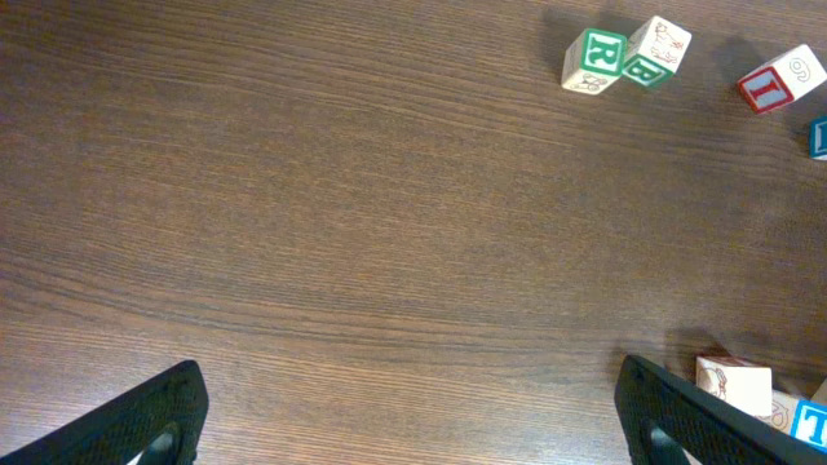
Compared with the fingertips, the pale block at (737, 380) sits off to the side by 21.1 cm to the right.
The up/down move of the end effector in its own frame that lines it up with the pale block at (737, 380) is 13.2 cm down.
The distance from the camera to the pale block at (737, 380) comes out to 27.0 cm.
